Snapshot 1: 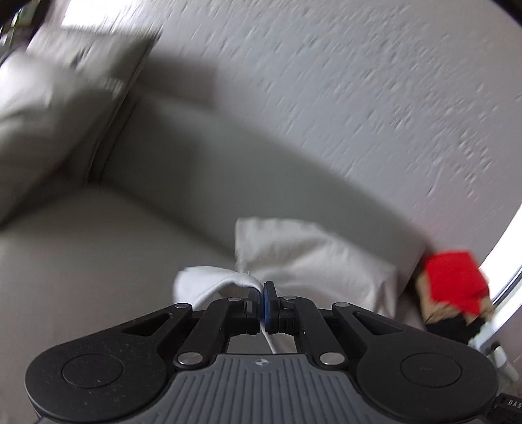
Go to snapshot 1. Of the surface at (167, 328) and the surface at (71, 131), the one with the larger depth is the surface at (71, 131).
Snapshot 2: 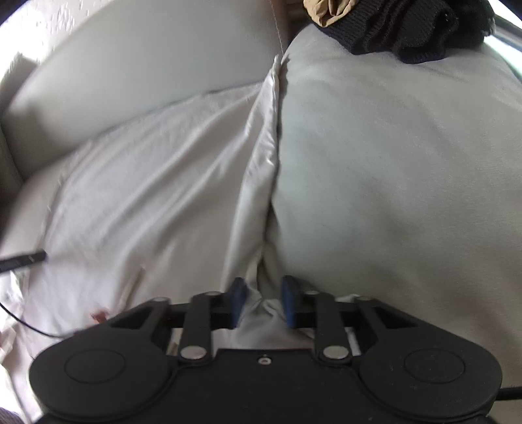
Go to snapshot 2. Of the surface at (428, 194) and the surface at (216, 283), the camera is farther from the surface at (216, 283).
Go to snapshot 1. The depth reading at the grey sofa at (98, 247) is 16.2 in.
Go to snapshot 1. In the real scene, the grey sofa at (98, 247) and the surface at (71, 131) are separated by 10.7 in, point to point.
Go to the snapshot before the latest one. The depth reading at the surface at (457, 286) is 19.4 in.
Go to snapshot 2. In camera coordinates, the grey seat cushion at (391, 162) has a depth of 4.9 in.
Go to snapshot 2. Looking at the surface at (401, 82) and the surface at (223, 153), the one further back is the surface at (223, 153).
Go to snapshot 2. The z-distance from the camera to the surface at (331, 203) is 5.7 in.
